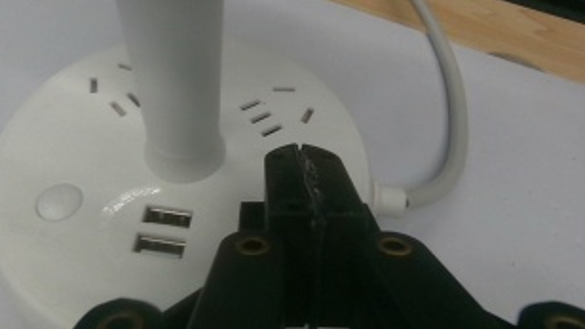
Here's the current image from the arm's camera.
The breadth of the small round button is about 12 millimeters.
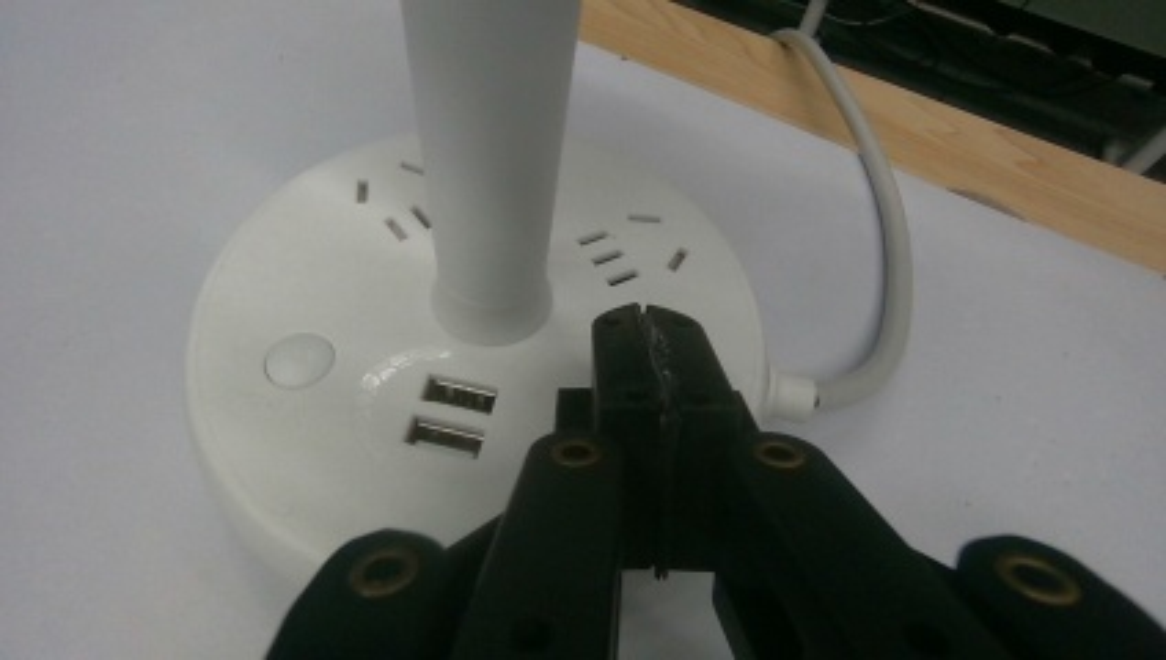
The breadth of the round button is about 12 millimeters.
